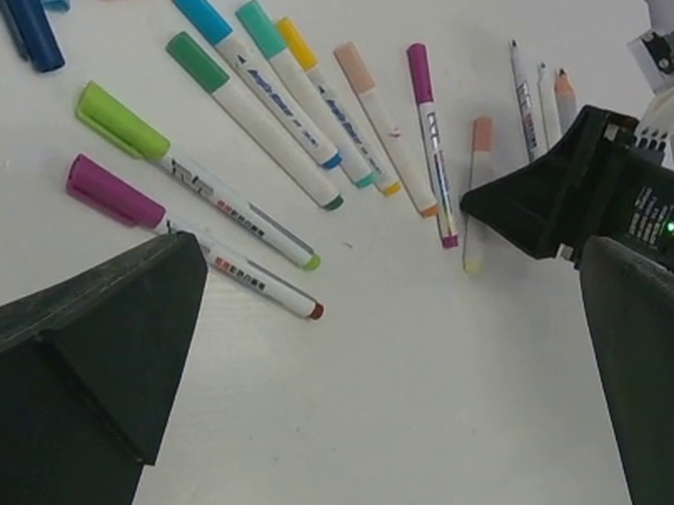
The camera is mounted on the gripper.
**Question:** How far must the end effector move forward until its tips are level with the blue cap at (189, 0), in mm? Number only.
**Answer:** 181

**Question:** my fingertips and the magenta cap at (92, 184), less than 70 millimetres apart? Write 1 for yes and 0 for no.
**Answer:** 0

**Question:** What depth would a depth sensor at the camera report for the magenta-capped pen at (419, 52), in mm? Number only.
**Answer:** 449

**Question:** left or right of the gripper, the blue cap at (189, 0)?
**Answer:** left

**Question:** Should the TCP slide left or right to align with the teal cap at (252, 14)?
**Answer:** left

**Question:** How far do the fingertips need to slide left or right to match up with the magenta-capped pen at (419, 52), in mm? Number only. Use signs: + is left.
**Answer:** -8

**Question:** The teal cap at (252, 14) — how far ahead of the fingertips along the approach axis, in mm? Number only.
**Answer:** 199

